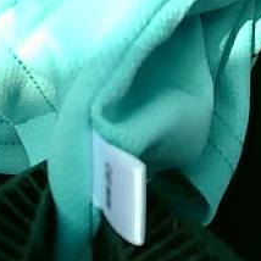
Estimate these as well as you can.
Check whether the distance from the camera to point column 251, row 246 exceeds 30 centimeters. Nope
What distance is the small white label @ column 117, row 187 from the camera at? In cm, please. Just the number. 10.7
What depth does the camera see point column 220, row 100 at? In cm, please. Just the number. 15.9
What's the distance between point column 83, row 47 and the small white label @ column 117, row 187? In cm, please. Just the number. 3.4
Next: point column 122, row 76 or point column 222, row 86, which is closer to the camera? point column 122, row 76
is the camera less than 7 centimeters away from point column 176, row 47 Nope
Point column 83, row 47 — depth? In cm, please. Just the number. 12.3
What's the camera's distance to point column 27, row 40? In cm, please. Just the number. 13.1
